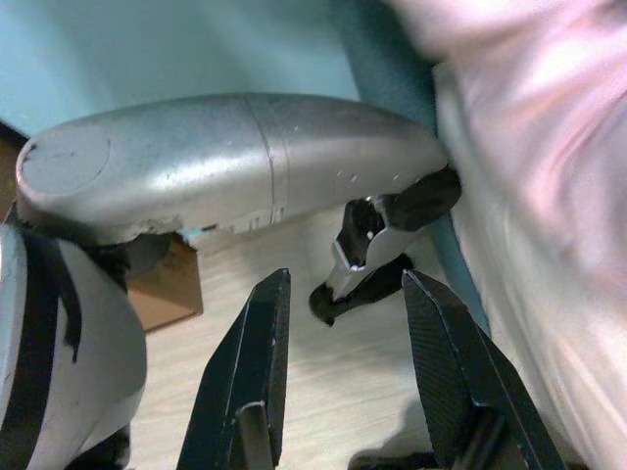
<question>i need the depth for the surface at (488, 376)
Roughly is fine.</question>
<answer>Around 71 millimetres.</answer>
<question>How long would a straight line from the surface at (69, 280) to the surface at (32, 301) be? Roughly is fine.</question>
<answer>Around 30 millimetres.</answer>
<question>Relative to the camera, is the surface at (32, 301) nearer than the surface at (126, 276)? (yes/no)</question>
<answer>Yes.</answer>
<question>Please tell me the depth of the surface at (362, 235) as seen from the camera. Roughly is fine.</question>
<answer>Around 444 millimetres.</answer>
<question>Estimate how far from the lens the surface at (527, 407) is. Roughly is fine.</question>
<answer>Around 68 millimetres.</answer>
<question>From the surface at (414, 350), how far is the surface at (488, 376)? Roughly is fine.</question>
<answer>Around 29 millimetres.</answer>
